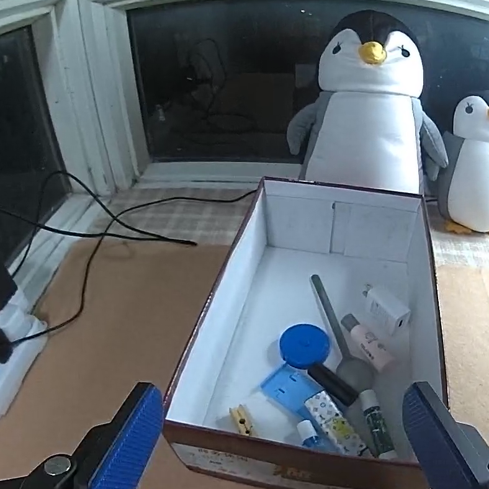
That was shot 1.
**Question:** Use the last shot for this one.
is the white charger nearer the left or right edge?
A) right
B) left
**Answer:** A)

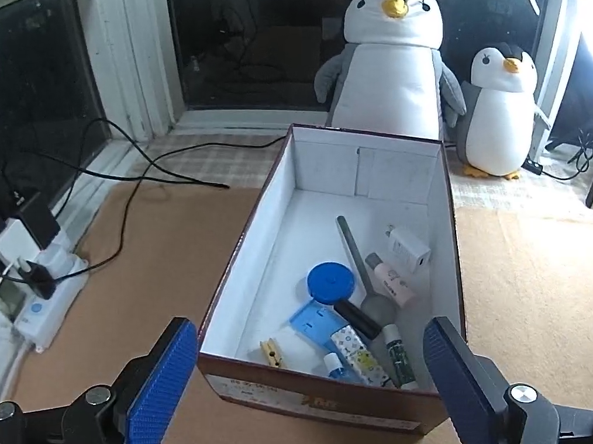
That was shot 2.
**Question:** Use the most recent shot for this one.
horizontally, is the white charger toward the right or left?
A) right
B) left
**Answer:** A)

